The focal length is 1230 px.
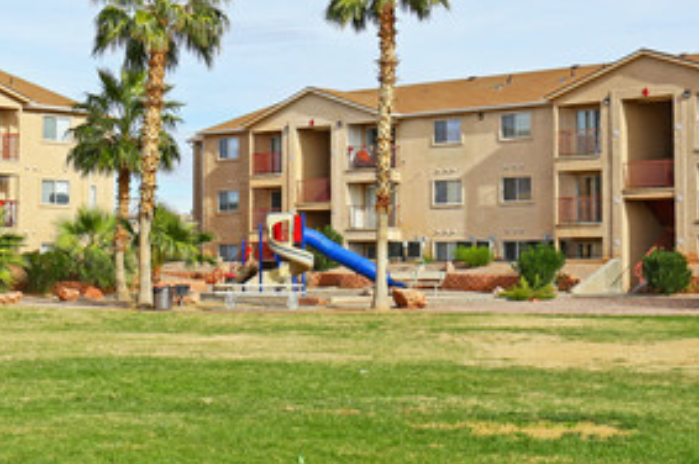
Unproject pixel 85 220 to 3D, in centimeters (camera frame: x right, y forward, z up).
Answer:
(-949, 4340, 39)

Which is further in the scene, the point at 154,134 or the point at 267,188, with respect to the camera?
the point at 267,188

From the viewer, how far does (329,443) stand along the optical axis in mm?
11201

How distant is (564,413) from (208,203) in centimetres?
5712

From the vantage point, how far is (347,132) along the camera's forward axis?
63.7 metres

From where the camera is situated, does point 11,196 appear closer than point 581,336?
No

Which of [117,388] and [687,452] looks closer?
[687,452]

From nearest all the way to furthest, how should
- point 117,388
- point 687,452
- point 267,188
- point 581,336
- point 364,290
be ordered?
point 687,452 < point 117,388 < point 581,336 < point 364,290 < point 267,188

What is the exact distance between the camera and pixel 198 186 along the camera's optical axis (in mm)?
71072

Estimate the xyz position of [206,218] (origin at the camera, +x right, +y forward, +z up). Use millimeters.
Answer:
(-8195, 69628, 774)

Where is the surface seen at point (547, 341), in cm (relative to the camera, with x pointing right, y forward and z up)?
(378, 2419, -211)

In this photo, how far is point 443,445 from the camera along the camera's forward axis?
1114 centimetres

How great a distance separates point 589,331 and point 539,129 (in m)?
33.0

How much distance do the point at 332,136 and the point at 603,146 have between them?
1494 centimetres

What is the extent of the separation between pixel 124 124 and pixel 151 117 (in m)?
5.23

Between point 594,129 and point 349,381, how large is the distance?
139 feet

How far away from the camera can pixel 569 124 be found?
57651 mm

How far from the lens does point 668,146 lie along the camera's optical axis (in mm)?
56849

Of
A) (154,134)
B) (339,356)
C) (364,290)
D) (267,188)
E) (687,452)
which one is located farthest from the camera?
(267,188)

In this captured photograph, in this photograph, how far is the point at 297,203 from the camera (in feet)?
213

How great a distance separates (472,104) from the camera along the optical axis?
61.0m

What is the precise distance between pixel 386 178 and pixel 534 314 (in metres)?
6.39

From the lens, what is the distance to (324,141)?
66.7 m
